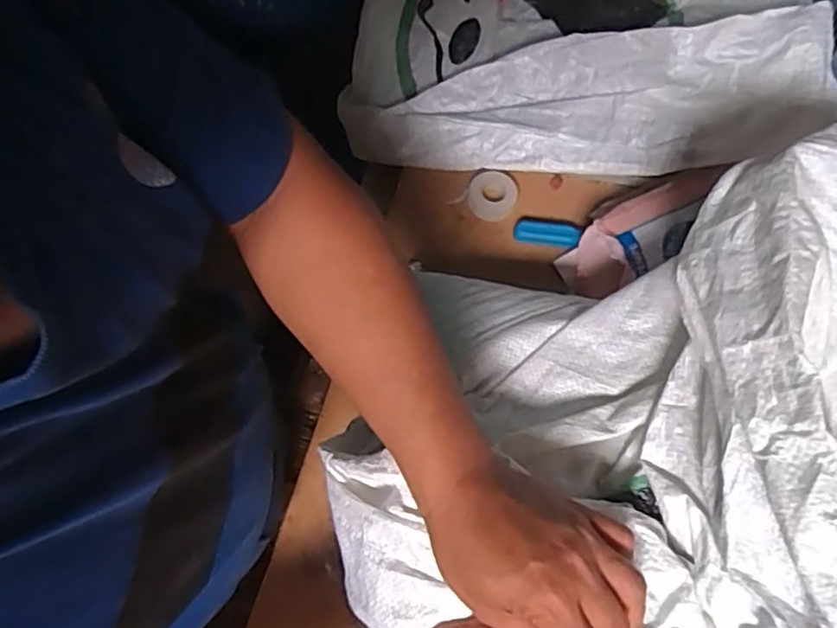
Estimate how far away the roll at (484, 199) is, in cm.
70.2
